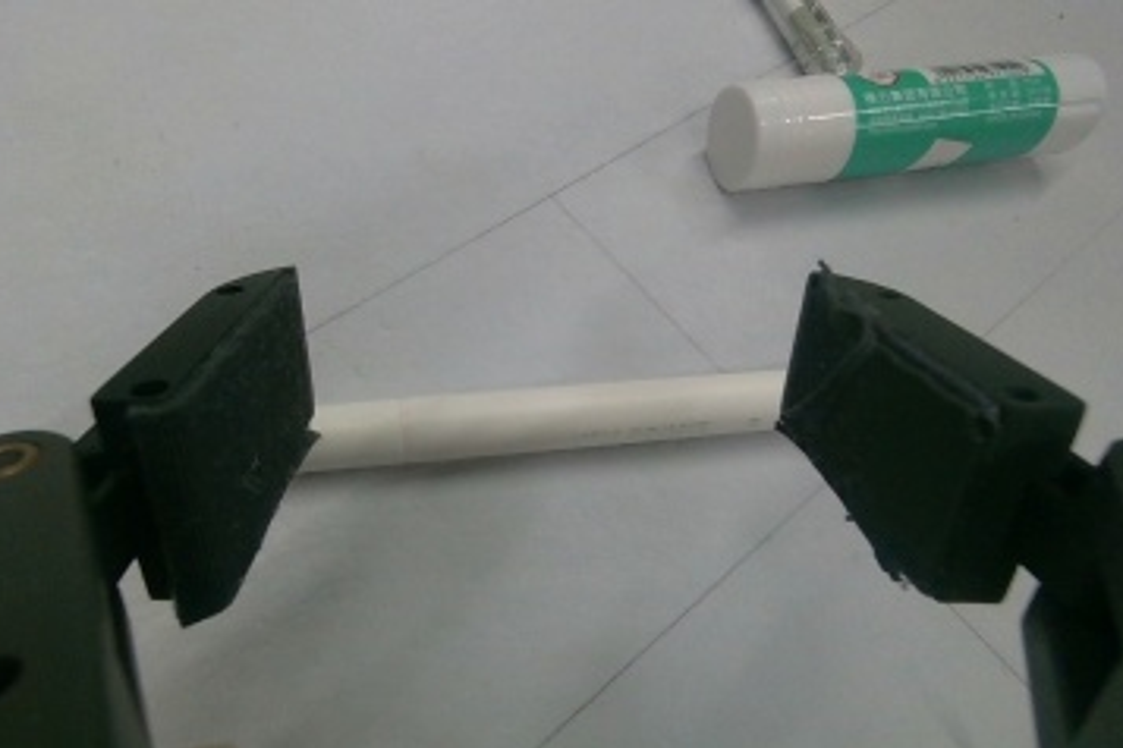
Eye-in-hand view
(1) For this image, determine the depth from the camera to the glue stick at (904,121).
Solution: 16.3 cm
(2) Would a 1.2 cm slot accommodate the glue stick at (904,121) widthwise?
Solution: Nope
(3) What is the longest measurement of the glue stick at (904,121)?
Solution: 9.8 cm
